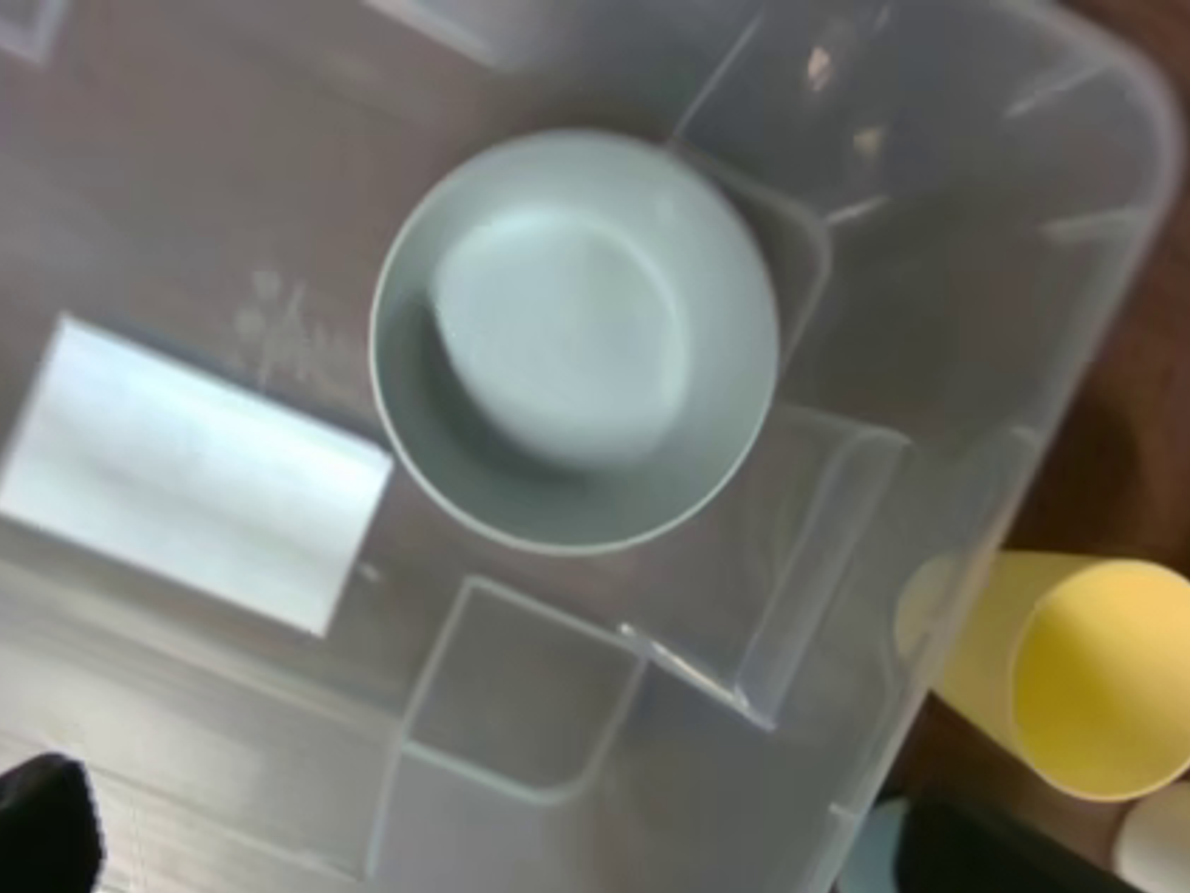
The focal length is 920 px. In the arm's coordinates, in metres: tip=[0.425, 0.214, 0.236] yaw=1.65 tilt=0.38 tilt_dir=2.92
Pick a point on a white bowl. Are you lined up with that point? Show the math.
White bowl: at (578, 349)
Spot straight below the gripper: (409, 555)
Offset right in the image ≈ 0.059 m
Offset up in the image ≈ 0.075 m
Image right, in the arm's axes = (cos(yaw), sin(yaw)) = (cos(1.65), sin(1.65)) = (-0.079, 0.997)
Image up, in the arm's axes = (-sin(yaw), cos(yaw)) = (-0.997, -0.079)
Move = offset right * image right + offset up * image up = 0.059 * (-0.079, 0.997) + 0.075 * (-0.997, -0.079) = (-0.079, 0.053) m
New position = tip + move = (0.425, 0.214) + (-0.079, 0.053) = (0.346, 0.267) m
Length of the move = sqrt((-0.079)^2 + 0.053^2) = 0.095 m
Lined up (within 0.02 m)? 0.095 >= 0.02, so no
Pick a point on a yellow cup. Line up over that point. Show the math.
Yellow cup: at (1086, 673)
Spot straight below the gripper: (409, 555)
Offset right in the image ≈ 0.230 m
Offset up in the image ≈ -0.036 m
Image right, in the arm's axes = (cos(yaw), sin(yaw)) = (cos(1.65), sin(1.65)) = (-0.079, 0.997)
Image up, in the arm's axes = (-sin(yaw), cos(yaw)) = (-0.997, -0.079)
Move = offset right * image right + offset up * image up = 0.230 * (-0.079, 0.997) + (-0.036) * (-0.997, -0.079) = (0.018, 0.232) m
New position = tip + move = (0.425, 0.214) + (0.018, 0.232) = (0.443, 0.446) m
Length of the move = sqrt(0.018^2 + 0.232^2) = 0.233 m
Lined up already (within 0.02 m)? 0.233 >= 0.02, so no
